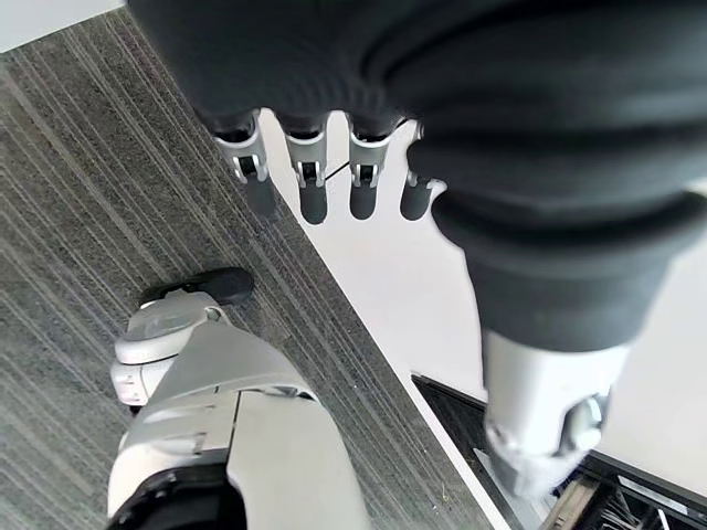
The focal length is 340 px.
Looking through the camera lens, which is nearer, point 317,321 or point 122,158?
point 122,158

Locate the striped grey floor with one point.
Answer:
(77, 210)

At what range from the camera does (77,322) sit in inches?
21.82

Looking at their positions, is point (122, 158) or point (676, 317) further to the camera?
point (122, 158)

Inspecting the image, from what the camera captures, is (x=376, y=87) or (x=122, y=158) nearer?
(x=376, y=87)

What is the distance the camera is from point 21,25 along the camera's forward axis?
474 mm

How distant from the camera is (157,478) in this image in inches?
4.91

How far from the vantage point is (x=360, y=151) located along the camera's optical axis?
0.451 ft

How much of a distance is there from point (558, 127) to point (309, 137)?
11.1cm

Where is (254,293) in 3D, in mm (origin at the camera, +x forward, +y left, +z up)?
(664, 204, -16)

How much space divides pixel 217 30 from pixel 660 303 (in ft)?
0.887

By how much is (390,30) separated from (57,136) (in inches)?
27.44

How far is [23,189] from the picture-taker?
0.518 m

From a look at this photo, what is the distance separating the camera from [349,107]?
0.080 m

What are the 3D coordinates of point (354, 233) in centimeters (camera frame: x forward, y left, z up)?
(52.2, 1.0, 7.8)

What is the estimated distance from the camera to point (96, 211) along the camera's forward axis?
1.825 feet

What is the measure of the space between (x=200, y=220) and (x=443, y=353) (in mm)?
476

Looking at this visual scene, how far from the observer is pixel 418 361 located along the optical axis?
2.105 feet
